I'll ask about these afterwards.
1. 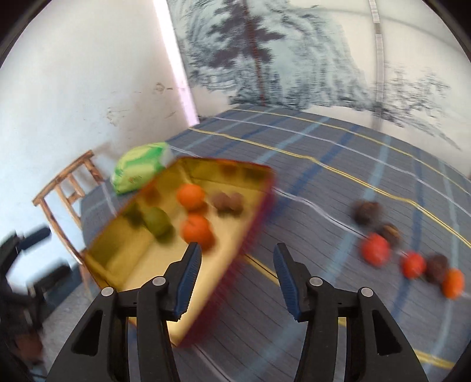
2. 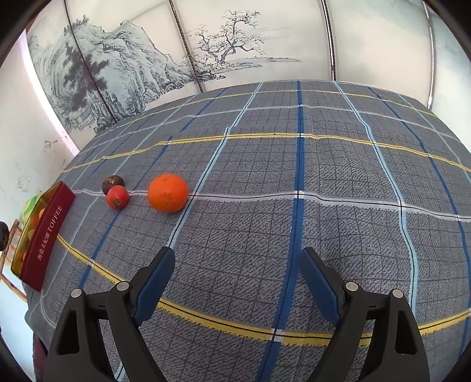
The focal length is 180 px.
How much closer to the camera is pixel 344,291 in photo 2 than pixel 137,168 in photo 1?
249 mm.

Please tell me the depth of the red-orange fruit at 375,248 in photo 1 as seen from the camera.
Approximately 145 mm.

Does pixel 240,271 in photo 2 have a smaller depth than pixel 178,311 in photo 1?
Nope.

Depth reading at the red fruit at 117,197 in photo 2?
Approximately 190 mm.

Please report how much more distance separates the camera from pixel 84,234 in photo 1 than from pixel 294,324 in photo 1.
Approximately 132 mm.

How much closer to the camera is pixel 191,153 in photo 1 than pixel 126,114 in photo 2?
282 mm.

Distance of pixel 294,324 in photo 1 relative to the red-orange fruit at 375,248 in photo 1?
Approximately 114 mm.

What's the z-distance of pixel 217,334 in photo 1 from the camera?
Approximately 136 mm.

